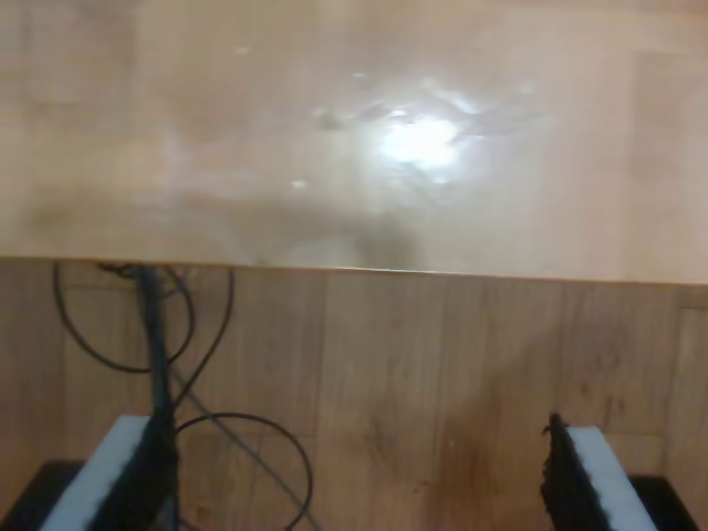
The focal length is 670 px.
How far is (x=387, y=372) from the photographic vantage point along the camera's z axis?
2.901 ft

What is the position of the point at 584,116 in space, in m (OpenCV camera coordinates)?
(0.082, -0.054, 0.251)

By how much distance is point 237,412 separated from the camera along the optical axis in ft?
2.84

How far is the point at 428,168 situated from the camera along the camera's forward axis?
249 mm

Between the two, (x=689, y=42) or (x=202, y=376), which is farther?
(x=202, y=376)

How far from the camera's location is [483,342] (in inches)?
35.17

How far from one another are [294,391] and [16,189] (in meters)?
0.67

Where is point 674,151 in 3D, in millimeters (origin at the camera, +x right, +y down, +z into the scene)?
(118, -43, 257)

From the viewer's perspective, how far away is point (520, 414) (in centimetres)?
91.8

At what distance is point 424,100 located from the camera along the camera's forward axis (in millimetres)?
245

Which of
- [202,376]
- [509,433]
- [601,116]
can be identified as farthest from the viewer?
[509,433]

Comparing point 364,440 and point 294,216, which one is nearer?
point 294,216

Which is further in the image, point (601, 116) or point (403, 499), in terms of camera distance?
point (403, 499)

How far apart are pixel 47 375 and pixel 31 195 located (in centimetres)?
65.3

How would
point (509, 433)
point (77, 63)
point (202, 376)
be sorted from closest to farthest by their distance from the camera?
point (77, 63) → point (202, 376) → point (509, 433)

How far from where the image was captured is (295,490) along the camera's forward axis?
2.893 feet

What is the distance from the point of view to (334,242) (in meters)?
0.25

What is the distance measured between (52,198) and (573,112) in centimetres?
19.0

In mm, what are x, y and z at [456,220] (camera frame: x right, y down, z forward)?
(36, -16, 254)

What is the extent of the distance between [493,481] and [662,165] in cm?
74.4

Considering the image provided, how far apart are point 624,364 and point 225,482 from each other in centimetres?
54.9

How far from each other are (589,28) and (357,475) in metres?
0.75

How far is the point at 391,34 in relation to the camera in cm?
23.9
